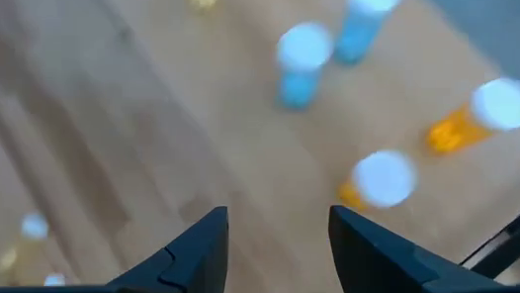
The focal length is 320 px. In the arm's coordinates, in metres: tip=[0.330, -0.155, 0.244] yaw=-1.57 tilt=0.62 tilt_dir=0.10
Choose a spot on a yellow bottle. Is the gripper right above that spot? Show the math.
Yellow bottle: at (500, 109)
Going straight down, the gripper lands at: (281, 233)
Gap right in the picture ~ 0.108 m
Gap up in the picture ~ 0.056 m
Picture right, in the arm's axes = (cos(yaw), sin(yaw)) = (cos(-1.57), sin(-1.57)) = (0.001, -1.000)
Picture up, in the arm's axes = (-sin(yaw), cos(yaw)) = (1.000, 0.001)
Move = gap right * picture right + gap up * picture up = 0.108 * (0.001, -1.000) + 0.056 * (1.000, 0.001) = (0.056, -0.108) m
New position = tip + move = (0.330, -0.155) + (0.056, -0.108) = (0.386, -0.263) m
Length of the move = sqrt(0.056**2 + (-0.108)**2) = 0.122 m
Lined up (within 0.02 m)? 0.122 >= 0.02, so no
